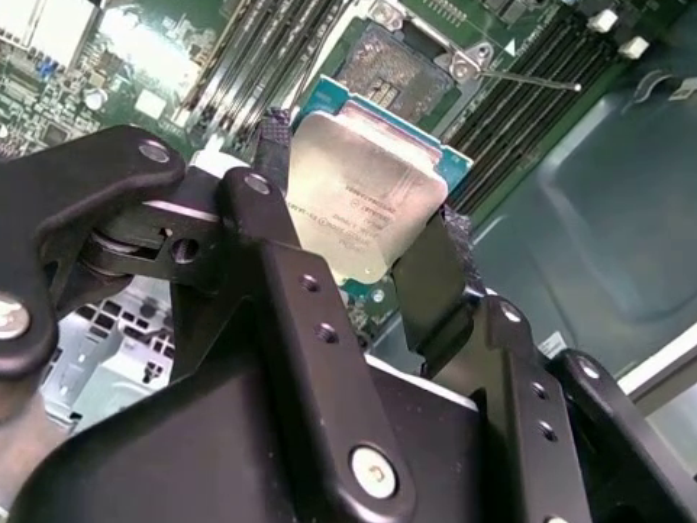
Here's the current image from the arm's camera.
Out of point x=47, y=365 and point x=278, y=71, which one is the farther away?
Probably point x=278, y=71.
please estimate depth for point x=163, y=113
The depth is 0.290 metres.
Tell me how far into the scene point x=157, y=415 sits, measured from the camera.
0.064 metres.
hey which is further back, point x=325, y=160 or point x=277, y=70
Farther: point x=277, y=70
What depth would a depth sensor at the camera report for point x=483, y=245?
The camera is 0.320 metres from point x=483, y=245.
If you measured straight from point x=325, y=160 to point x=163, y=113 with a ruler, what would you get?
Somewhere around 0.182 metres.
